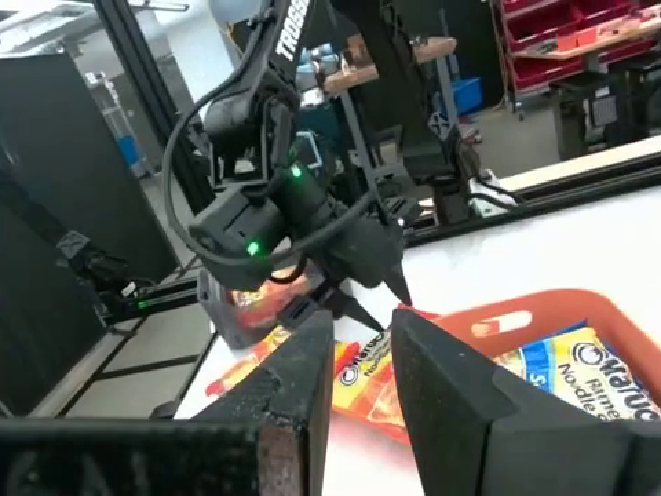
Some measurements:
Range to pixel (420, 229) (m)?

0.685 m

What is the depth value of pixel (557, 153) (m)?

2.887 m

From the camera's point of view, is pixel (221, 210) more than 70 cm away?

no

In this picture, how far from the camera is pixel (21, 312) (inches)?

85.1 in

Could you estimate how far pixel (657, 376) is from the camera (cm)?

27.0 cm

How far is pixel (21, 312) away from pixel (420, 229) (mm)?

2268 mm

